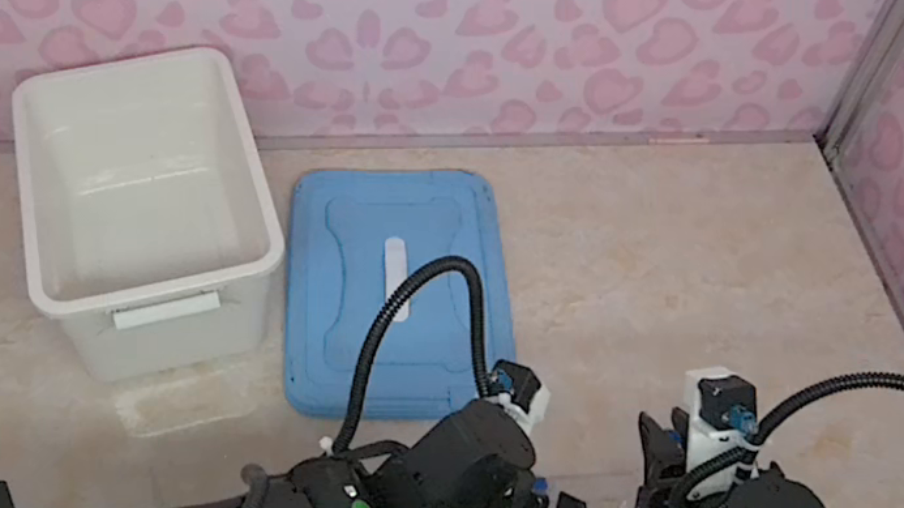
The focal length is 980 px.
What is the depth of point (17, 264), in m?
0.905
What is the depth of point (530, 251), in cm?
112.6
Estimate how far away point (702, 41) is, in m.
1.159
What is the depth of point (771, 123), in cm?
125.1
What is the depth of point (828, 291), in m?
1.086
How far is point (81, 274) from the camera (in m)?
1.100
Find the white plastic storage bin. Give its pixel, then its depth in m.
(148, 221), 1.154 m
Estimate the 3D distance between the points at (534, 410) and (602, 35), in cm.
58.1
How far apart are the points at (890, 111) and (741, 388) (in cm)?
67.7
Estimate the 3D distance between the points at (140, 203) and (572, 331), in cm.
51.6
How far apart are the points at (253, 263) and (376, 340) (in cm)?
29.8
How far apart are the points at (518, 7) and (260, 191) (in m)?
0.395
